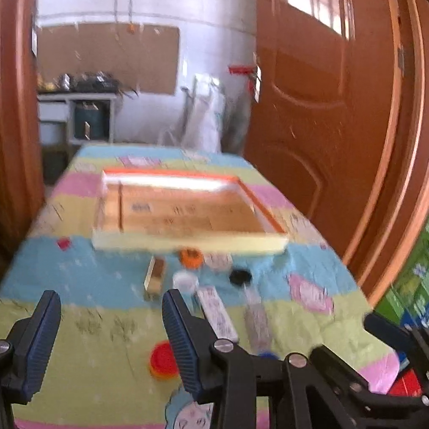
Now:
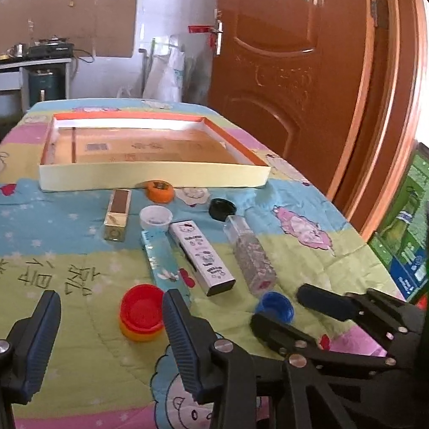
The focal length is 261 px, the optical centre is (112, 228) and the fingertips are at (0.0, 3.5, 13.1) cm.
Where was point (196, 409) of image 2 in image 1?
out of view
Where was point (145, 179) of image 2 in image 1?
[180, 245]
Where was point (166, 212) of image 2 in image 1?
[194, 278]
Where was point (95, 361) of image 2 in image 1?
[128, 391]
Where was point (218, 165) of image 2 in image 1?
[242, 234]
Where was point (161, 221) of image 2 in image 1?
[189, 286]
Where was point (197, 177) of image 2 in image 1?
[224, 245]
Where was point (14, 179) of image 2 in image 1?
[69, 234]
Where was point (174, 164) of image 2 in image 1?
[205, 232]
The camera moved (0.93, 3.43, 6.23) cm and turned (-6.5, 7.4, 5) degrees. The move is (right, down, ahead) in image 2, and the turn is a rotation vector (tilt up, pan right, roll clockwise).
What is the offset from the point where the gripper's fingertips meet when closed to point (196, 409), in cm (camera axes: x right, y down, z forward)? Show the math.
In image 1: out of view, so can't triangulate
Depth ≈ 11.9 cm
Right of the camera ≈ 4.9 cm
Down from the camera ≈ 10.5 cm
Offset = (right, down, depth) - fingertips = (4.9, 10.5, 11.9) - (0.0, 3.5, 13.1) = (4.9, 7.0, -1.2) cm
If I closed now, would that point be between the fingertips? no
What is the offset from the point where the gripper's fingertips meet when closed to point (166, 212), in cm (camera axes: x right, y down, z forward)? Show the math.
In image 1: (194, 278)
Lens distortion: too large to triangulate
Depth ≈ 24.6 cm
Right of the camera = (x - centre x) · depth / focal length = (166 - 112) · 24.6 / 261 = 5.1 cm
Down from the camera = (y - centre y) · depth / focal length = (212 - 228) · 24.6 / 261 = -1.5 cm
Offset = (right, down, depth) - fingertips = (5.1, -1.5, 24.6) - (0.0, 3.5, 13.1) = (5.1, -5.0, 11.5) cm
If I closed now, would that point be between the fingertips? no
